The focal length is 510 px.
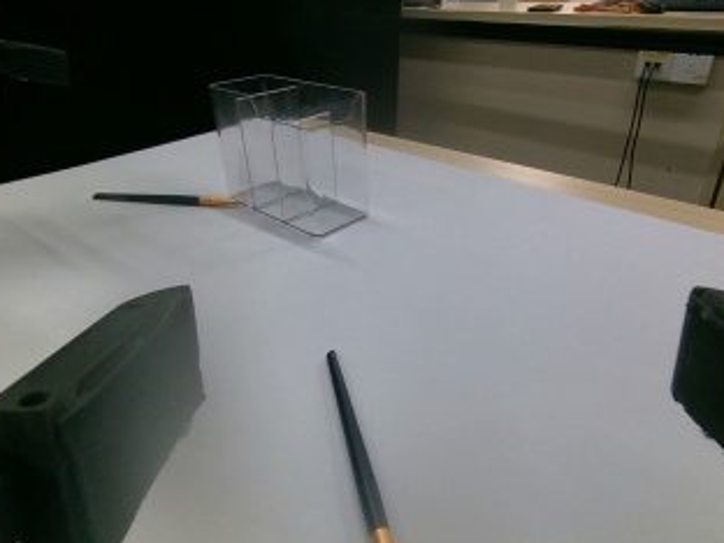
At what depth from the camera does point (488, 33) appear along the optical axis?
4.253ft

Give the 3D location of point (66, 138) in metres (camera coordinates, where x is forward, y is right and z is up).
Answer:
(0.839, -0.478, 0.217)

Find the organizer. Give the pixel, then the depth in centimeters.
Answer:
(293, 151), 36.3 centimeters

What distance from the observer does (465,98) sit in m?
1.629

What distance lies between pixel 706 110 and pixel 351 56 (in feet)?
3.013

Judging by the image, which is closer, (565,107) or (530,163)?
(565,107)

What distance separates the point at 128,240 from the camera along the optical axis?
0.408 metres

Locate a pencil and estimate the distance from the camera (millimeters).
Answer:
(356, 451), 214 millimeters

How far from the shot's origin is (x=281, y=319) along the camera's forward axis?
307 mm

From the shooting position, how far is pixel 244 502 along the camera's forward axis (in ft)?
0.666

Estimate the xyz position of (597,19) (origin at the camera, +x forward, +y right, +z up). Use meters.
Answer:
(1.128, 0.544, 0.582)

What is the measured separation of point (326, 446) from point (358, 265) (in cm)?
15.7

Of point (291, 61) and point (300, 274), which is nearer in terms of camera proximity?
point (300, 274)

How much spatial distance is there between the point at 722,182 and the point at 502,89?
0.669 metres

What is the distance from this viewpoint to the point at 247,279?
0.348m

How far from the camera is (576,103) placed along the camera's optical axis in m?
1.417

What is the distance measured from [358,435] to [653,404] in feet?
0.458

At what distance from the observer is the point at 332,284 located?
339 millimetres

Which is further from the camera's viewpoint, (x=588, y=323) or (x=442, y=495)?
(x=588, y=323)
